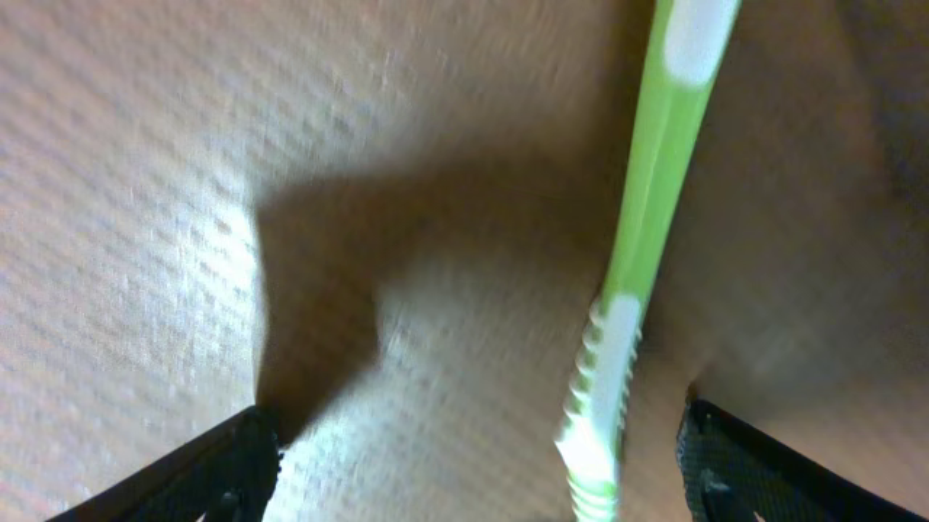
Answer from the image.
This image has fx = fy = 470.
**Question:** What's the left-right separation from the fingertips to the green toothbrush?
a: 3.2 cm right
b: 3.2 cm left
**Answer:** a

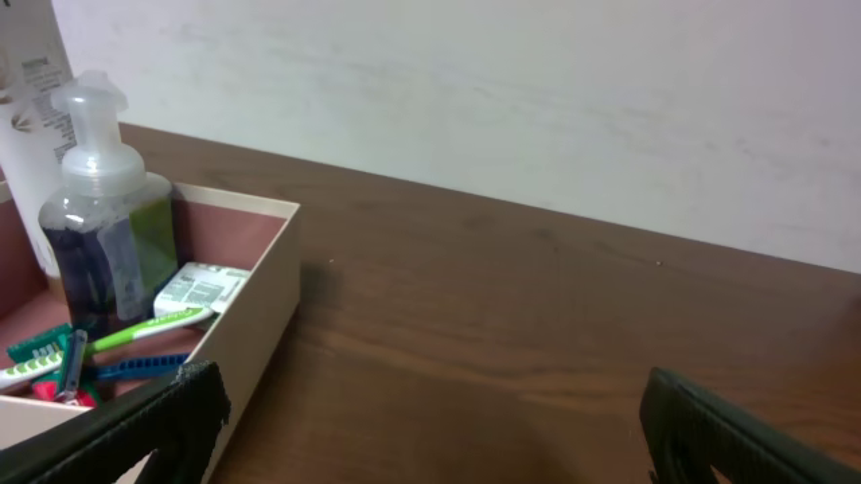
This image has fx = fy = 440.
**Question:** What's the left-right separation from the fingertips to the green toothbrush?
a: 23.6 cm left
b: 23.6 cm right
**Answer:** a

